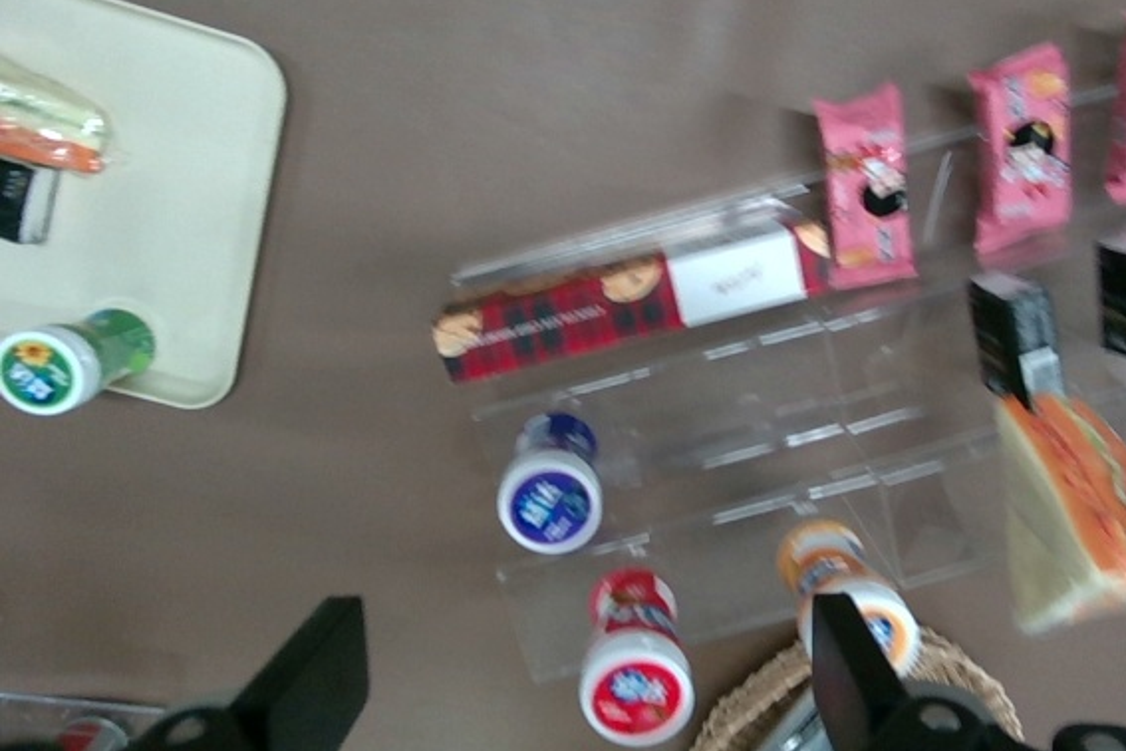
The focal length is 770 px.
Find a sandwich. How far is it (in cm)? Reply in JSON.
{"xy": [1097, 545], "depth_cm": 35.9}
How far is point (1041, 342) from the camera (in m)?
0.436
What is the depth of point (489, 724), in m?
0.644
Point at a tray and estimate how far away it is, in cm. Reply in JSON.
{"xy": [151, 237], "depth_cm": 53.8}
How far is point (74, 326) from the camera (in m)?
0.503
